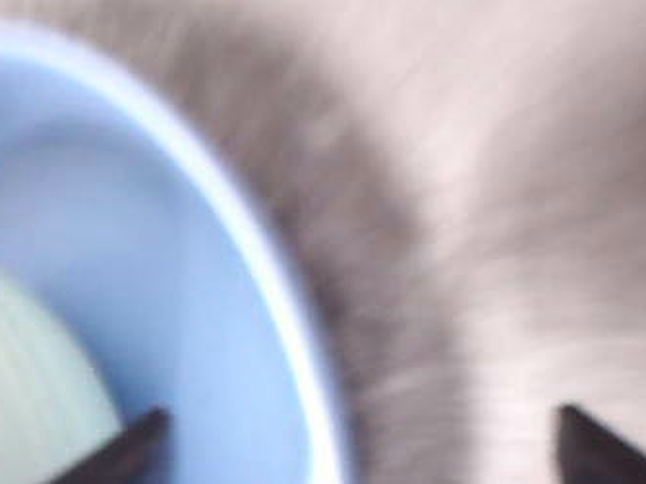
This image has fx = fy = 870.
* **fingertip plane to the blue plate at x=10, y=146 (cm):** 11
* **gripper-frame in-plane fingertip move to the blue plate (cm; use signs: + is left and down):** [9, -1]
